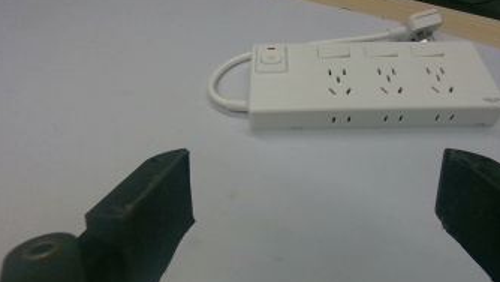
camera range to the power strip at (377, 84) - 27.6 cm
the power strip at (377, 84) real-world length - 20.9 cm
